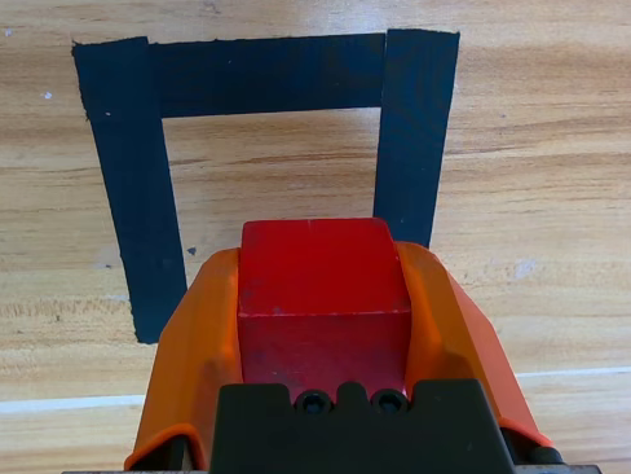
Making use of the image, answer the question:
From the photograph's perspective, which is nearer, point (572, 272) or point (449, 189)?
point (449, 189)

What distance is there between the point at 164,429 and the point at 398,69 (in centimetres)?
10.8

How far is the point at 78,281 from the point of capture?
0.541ft

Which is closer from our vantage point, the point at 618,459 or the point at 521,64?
the point at 521,64

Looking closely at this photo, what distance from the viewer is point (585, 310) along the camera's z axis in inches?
7.63

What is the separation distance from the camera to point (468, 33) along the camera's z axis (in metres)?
0.138

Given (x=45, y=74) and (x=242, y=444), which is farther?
(x=45, y=74)

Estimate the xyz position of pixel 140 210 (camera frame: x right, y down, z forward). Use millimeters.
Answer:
(-54, -8, 154)

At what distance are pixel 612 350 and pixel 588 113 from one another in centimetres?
10.4

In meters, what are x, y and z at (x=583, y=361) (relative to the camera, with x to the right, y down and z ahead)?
(0.107, 0.050, 0.208)

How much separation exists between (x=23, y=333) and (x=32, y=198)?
5.5 cm

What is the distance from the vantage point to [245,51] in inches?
5.27

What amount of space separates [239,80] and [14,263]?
9.5cm

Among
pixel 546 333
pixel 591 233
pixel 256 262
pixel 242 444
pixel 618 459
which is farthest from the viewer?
pixel 618 459

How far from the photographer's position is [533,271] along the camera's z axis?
0.596 feet

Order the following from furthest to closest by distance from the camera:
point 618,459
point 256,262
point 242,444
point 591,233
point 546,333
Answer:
point 618,459 → point 546,333 → point 591,233 → point 256,262 → point 242,444

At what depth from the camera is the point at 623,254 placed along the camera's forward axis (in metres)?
0.182

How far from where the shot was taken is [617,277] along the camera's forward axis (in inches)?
7.37

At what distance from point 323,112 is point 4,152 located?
0.092m

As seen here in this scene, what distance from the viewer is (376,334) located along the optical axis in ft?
0.380

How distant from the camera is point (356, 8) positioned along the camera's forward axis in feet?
0.432

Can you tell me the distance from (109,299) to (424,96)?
121 millimetres

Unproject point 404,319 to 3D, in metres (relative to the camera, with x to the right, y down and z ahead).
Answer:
(0.019, 0.018, 0.114)
